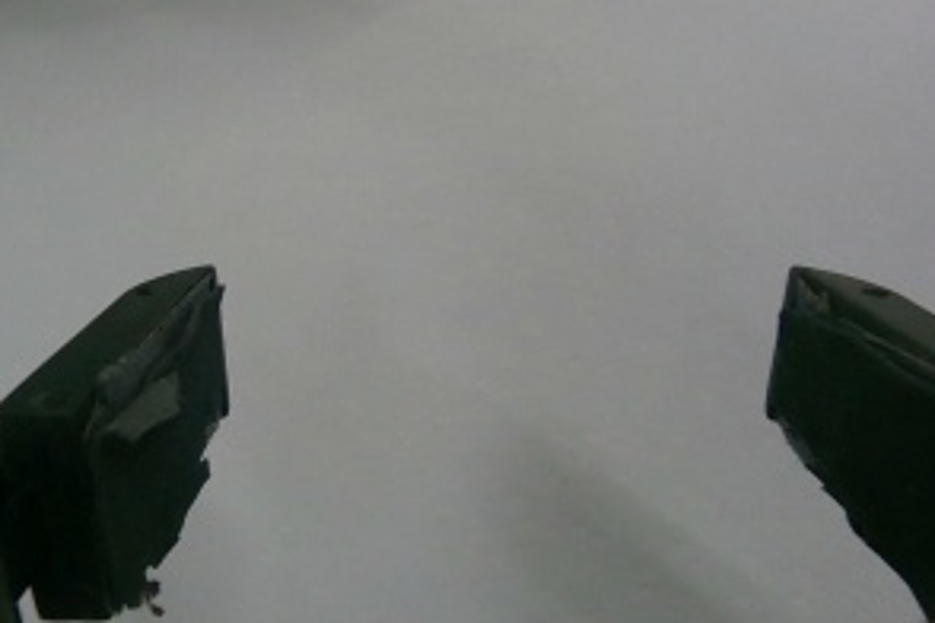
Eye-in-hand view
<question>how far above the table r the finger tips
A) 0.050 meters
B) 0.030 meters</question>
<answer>A</answer>
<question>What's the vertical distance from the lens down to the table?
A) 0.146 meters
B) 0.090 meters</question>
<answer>A</answer>
